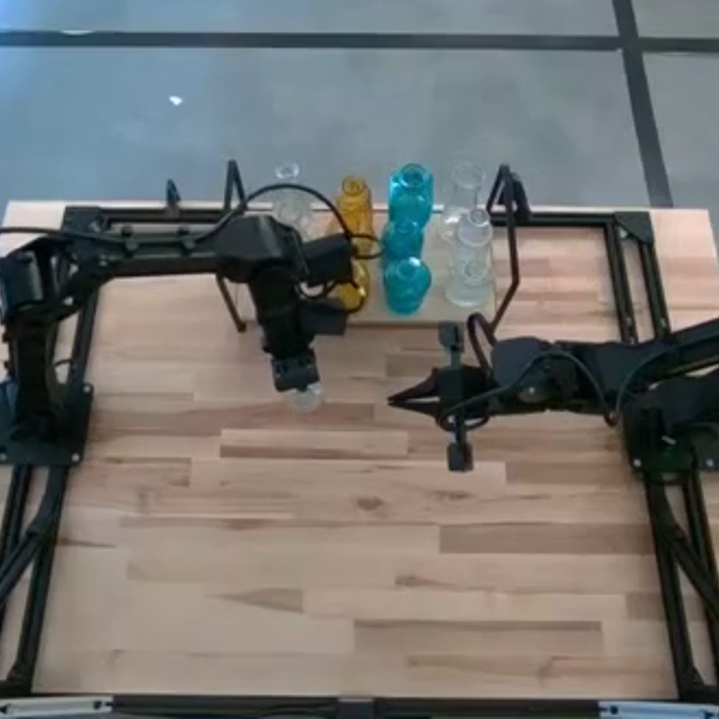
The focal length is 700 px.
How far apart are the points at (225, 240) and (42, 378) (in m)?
0.31
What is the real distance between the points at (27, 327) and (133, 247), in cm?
13.7
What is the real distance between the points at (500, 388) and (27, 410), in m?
0.60
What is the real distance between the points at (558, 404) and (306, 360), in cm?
30.5
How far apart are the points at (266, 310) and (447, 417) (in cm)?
25.9
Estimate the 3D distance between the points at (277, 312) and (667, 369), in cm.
45.1
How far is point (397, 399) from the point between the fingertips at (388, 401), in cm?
1.6
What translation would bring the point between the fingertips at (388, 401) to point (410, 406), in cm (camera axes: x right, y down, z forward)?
2.6, 0.3, -2.2
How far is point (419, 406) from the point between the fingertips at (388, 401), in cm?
4.6
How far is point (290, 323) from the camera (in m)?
0.88
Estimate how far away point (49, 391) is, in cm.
89.9
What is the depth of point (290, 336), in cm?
89.3
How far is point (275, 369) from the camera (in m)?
0.86
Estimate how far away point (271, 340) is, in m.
0.90
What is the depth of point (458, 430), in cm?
84.2
